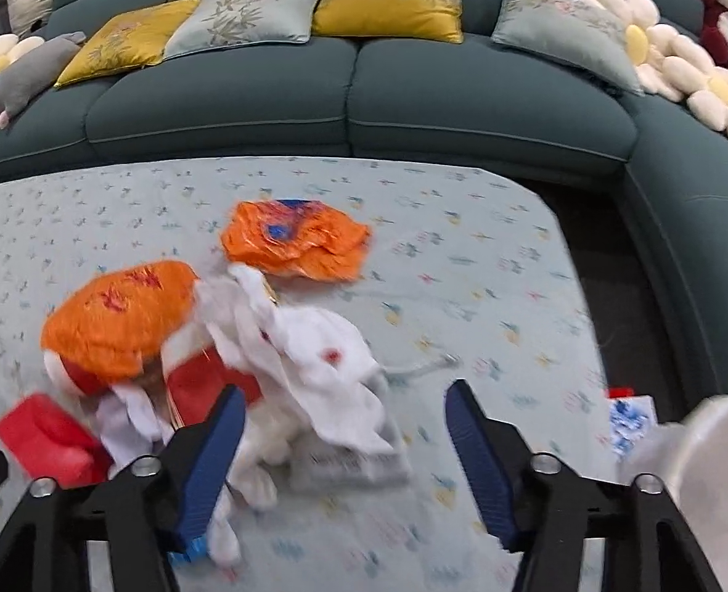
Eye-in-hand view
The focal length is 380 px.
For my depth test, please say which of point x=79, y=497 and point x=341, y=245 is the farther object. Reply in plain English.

Point x=341, y=245 lies farther out.

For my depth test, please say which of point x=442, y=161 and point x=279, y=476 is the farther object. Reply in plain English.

Point x=442, y=161 lies farther out.

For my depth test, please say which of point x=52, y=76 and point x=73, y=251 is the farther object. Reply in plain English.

Point x=52, y=76 lies farther out.

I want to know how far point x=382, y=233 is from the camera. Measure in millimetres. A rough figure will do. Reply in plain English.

About 346 mm.

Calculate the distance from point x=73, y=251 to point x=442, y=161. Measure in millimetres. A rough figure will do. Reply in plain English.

approx 722 mm

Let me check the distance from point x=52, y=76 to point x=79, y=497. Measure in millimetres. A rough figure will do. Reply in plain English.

Just about 1412 mm.

